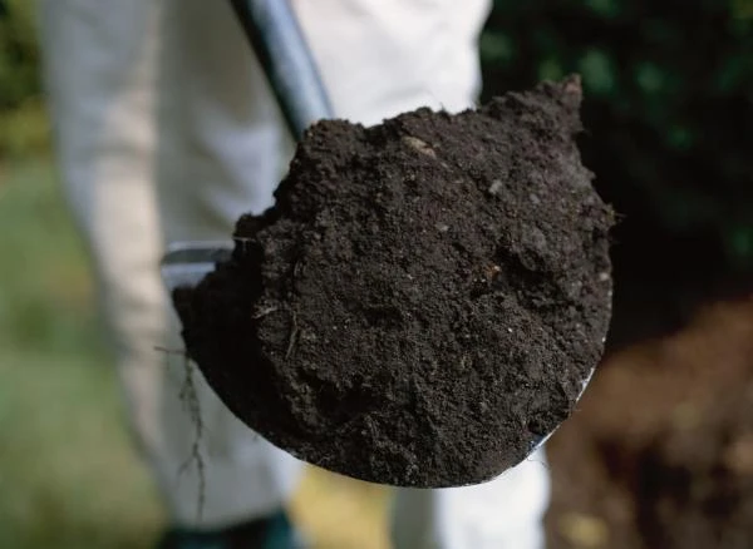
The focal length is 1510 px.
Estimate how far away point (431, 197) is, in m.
0.743
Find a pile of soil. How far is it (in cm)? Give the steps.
Pixel: (416, 292)
Edges: (235, 413), (589, 176)
Apparent size = √((589 - 235)² + (413 - 176)²) = 426 px
Real size ≈ 21.0 cm
Distance from the camera = focal length · real size / apparent size = 1510 · 21.0 / 426 = 74.4 cm
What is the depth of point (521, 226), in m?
0.752
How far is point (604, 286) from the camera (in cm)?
78.7
